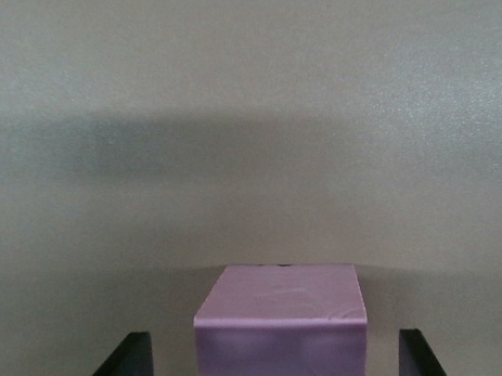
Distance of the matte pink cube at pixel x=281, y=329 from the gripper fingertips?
Looks like 2.7 centimetres.

